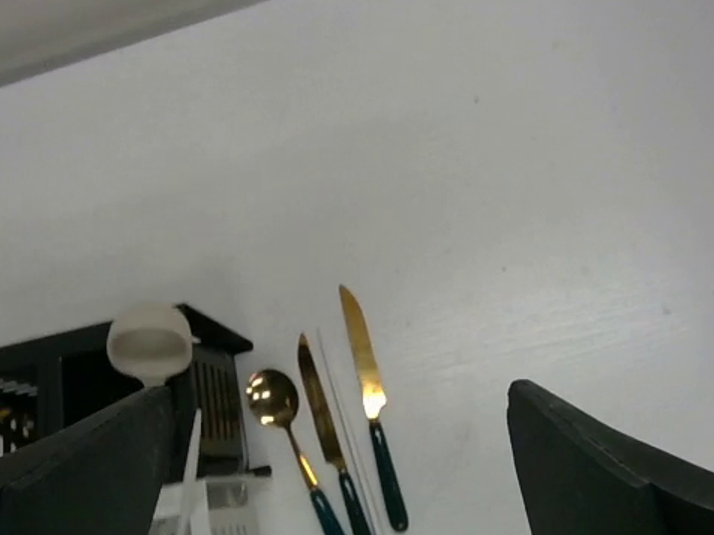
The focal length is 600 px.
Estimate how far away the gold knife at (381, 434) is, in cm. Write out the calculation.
Real span ≈ 18.6 cm
Edges: (351, 293), (402, 531)
Apparent span = sqrt((402 - 351)^2 + (531 - 293)^2) = 243 px
Distance = focal length * real span / apparent span = 600 * 18.6 / 243 = 45.9 cm
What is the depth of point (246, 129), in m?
0.54
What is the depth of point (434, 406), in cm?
45.1
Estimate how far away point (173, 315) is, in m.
0.32
